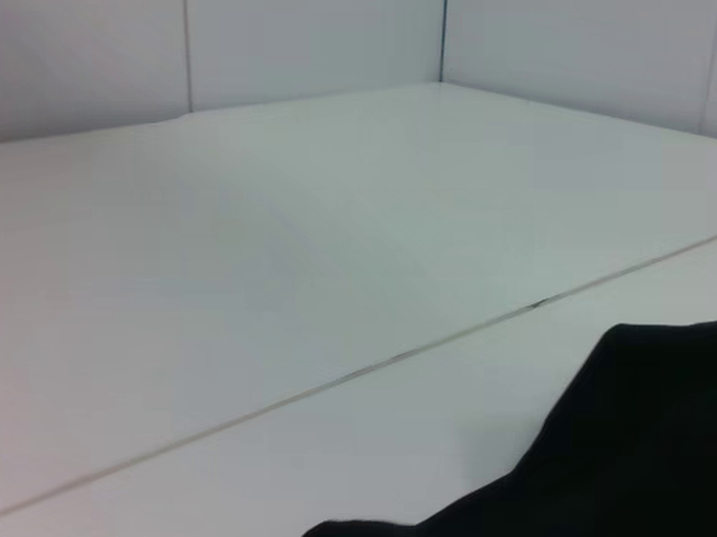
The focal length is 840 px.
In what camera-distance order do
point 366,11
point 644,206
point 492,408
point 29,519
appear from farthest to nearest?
point 366,11 → point 644,206 → point 492,408 → point 29,519

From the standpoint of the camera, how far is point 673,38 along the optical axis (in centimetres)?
90.5

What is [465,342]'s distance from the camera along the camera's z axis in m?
0.456

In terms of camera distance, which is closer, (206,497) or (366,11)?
(206,497)

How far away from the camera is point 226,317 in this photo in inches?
18.92

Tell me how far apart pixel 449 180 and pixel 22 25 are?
44.3cm

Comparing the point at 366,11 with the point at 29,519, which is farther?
the point at 366,11

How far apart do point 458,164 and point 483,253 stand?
231 millimetres

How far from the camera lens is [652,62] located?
0.930m

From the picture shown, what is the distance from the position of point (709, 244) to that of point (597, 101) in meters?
0.434

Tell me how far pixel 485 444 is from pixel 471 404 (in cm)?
3.3

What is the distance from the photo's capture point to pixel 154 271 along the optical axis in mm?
542

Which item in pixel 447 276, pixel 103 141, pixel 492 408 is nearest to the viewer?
pixel 492 408

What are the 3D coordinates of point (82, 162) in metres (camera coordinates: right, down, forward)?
(-0.253, -0.097, 0.774)

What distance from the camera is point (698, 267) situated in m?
0.559

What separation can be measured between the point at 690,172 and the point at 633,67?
0.733 ft

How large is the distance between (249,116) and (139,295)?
1.583ft

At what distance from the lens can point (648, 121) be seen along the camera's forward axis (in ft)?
3.129

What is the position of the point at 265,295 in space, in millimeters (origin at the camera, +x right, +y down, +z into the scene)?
(-57, 16, 510)

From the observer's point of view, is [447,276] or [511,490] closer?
[511,490]

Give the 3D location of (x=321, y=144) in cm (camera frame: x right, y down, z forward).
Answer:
(-3.7, -12.5, 84.7)

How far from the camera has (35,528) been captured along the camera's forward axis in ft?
1.035

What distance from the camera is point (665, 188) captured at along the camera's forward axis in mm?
726
